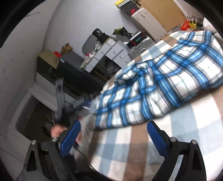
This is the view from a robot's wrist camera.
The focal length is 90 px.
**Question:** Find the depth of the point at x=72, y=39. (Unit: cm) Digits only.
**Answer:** 153.8

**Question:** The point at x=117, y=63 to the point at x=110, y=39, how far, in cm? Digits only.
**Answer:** 48.0

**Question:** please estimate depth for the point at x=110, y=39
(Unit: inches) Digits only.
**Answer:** 48.7

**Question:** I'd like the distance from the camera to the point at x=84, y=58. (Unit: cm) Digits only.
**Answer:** 190.6

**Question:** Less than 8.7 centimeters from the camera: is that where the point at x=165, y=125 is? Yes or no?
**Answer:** no

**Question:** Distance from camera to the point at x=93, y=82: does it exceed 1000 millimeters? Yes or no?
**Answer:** yes

